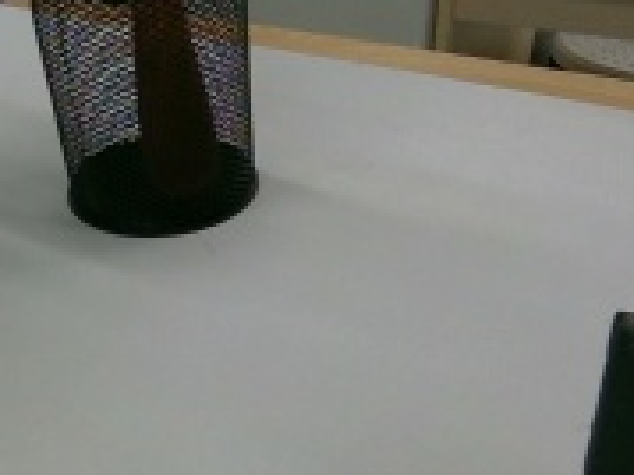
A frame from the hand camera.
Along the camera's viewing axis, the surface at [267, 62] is 472 mm out.
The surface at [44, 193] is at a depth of 333 mm.
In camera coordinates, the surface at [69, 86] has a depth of 279 mm.
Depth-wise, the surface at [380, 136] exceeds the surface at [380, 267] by 97 mm.
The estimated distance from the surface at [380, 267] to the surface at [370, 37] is 1383 mm.
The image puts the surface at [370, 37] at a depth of 1604 mm.
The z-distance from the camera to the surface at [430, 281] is 278 mm.
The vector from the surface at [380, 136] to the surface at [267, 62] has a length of 122 mm.
